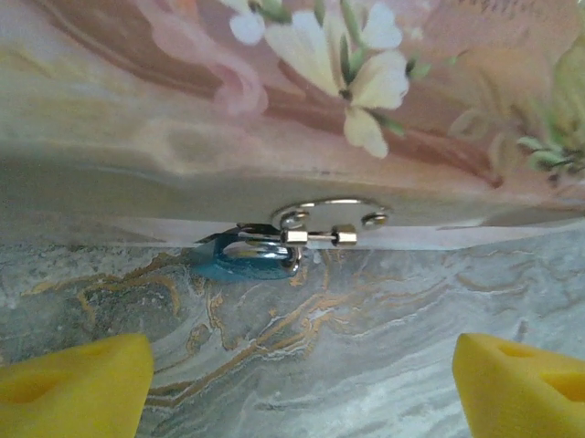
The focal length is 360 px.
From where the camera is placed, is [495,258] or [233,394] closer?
[233,394]

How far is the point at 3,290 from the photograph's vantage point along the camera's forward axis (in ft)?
0.34

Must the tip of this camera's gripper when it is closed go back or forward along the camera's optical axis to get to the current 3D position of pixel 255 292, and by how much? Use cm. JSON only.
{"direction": "forward", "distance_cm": 3.9}

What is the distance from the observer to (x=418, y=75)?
0.07 meters

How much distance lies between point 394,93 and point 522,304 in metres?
0.17

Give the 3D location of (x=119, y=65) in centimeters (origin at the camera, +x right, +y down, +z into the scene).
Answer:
(-2.2, -1.9, 4.4)

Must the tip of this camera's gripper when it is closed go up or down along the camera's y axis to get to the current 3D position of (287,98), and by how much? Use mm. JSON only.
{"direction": "up", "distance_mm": 53}

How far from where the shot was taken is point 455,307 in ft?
0.56

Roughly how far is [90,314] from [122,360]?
0.127 ft

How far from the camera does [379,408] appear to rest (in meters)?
0.14

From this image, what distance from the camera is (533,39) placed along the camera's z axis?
0.08 metres

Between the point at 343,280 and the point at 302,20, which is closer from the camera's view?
the point at 302,20

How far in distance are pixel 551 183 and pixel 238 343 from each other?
0.340ft

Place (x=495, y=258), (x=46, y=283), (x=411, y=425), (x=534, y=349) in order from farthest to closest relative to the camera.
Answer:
(x=495, y=258)
(x=411, y=425)
(x=46, y=283)
(x=534, y=349)

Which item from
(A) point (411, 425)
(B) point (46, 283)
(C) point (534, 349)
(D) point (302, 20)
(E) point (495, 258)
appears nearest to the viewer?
(D) point (302, 20)

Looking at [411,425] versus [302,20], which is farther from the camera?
[411,425]

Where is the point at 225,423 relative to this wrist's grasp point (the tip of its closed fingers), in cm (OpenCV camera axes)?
(-2.5, 3.3, 2.5)

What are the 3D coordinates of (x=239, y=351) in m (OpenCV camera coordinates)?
(-0.020, 0.046, 0.125)

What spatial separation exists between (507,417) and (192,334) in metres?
0.09

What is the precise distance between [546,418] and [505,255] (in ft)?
0.49

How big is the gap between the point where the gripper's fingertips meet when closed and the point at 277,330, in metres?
0.04

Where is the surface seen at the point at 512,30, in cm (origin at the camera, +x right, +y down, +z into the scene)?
(5.0, -4.4, 8.2)

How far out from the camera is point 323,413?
0.435ft

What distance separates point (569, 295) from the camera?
0.676 feet

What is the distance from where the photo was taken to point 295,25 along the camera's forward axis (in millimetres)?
56

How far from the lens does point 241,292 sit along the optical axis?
0.13 meters
